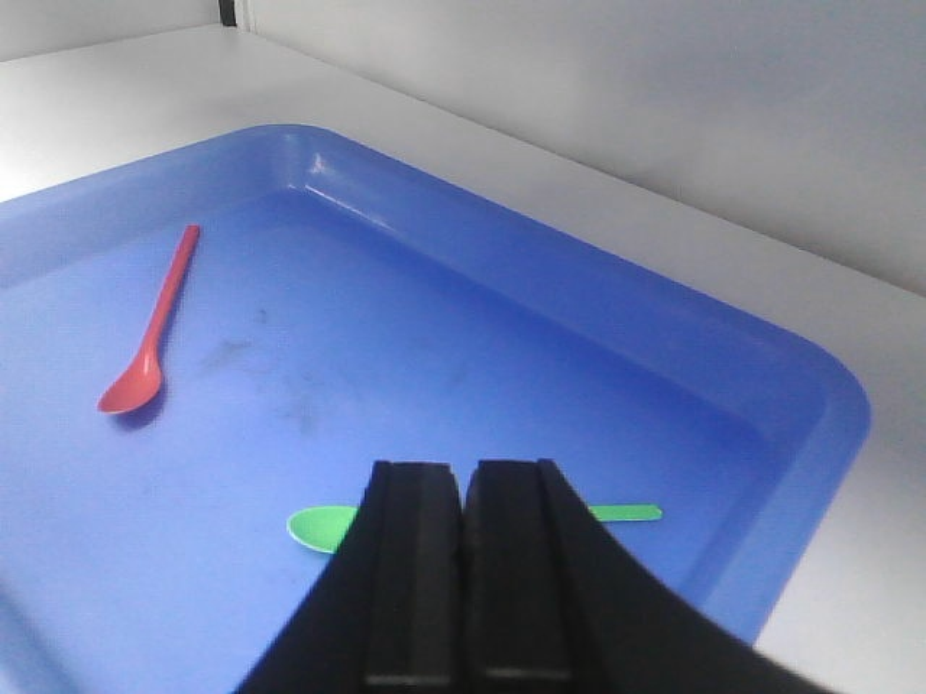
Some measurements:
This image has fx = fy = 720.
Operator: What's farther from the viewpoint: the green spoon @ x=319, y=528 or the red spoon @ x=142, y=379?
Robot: The red spoon.
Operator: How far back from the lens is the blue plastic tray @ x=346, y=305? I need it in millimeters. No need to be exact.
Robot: ~311 mm.
